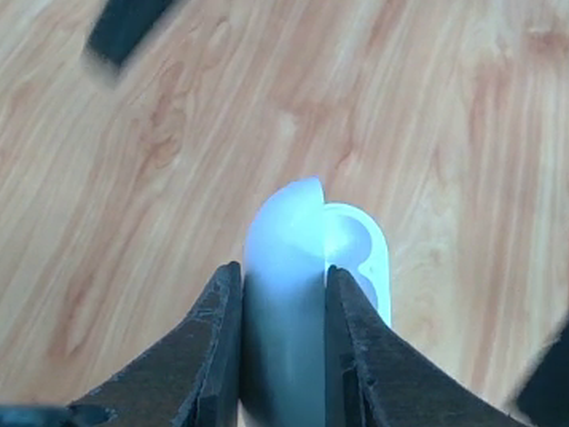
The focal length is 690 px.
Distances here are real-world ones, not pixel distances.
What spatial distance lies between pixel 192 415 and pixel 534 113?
20.44 inches

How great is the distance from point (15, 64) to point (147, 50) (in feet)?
0.277

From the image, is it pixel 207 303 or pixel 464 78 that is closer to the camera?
pixel 207 303

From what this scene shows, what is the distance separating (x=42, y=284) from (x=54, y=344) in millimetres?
35

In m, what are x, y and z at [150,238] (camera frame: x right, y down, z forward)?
(-0.079, 0.014, 0.407)

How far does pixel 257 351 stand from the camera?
0.435 ft

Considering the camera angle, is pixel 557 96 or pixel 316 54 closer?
pixel 316 54

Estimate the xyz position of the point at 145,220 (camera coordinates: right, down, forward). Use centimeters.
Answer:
(-8.2, 0.4, 41.1)

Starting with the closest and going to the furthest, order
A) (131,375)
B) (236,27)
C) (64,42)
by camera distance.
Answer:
1. (131,375)
2. (64,42)
3. (236,27)

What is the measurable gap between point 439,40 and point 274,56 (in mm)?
143

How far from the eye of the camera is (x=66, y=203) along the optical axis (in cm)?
40.2

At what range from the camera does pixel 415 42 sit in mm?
537

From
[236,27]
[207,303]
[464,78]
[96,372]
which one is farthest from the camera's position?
[464,78]

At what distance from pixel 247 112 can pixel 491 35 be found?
23.4 centimetres

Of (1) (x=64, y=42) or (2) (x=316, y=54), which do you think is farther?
(2) (x=316, y=54)

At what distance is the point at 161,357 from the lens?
0.313ft

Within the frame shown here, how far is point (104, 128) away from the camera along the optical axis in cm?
42.9

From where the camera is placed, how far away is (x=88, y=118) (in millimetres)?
428

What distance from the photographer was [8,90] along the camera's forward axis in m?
0.421

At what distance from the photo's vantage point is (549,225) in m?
0.498

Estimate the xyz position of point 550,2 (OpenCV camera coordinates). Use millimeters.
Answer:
(237, -188, 606)

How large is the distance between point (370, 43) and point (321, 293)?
0.416 metres

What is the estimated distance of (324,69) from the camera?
0.499m
